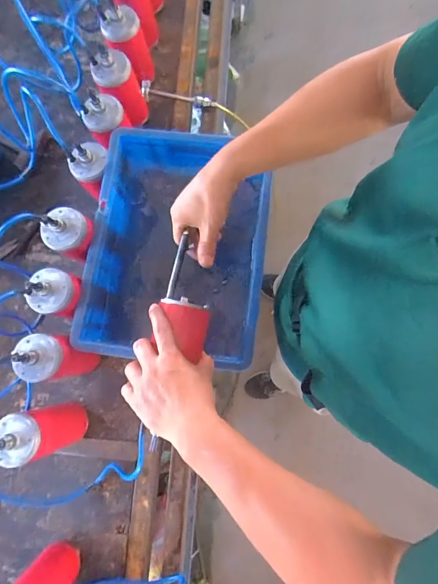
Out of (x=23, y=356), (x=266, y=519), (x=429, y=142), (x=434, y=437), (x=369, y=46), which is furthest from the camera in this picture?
(x=369, y=46)

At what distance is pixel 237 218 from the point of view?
25.39 inches

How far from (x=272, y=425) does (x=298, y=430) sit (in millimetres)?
106

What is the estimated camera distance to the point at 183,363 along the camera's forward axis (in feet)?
1.409

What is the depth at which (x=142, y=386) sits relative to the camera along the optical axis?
0.424 meters

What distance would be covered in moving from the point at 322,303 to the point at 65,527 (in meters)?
0.629

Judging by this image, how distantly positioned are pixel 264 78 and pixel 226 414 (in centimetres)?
160.3

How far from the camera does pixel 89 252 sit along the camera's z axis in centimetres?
57.8

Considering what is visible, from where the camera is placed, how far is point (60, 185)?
2.491ft

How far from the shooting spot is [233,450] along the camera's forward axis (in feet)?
1.206

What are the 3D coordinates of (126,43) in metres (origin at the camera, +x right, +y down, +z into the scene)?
(-0.183, -0.492, 0.663)

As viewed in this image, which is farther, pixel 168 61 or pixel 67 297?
pixel 168 61

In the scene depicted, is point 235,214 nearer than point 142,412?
No

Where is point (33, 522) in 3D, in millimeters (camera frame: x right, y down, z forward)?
(-348, 431, 627)

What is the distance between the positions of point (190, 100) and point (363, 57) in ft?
1.460

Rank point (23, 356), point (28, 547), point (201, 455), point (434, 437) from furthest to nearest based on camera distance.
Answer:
point (28, 547) > point (23, 356) > point (201, 455) > point (434, 437)

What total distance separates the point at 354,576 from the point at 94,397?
53.0 cm

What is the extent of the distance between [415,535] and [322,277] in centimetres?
122.8

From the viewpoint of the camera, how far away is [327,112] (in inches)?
16.43

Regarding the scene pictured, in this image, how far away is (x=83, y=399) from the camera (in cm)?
66.5

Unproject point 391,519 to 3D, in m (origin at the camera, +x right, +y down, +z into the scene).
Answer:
(0.608, 0.802, 1.179)

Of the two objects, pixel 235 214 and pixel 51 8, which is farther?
pixel 51 8

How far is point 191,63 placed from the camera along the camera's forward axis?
77.5cm
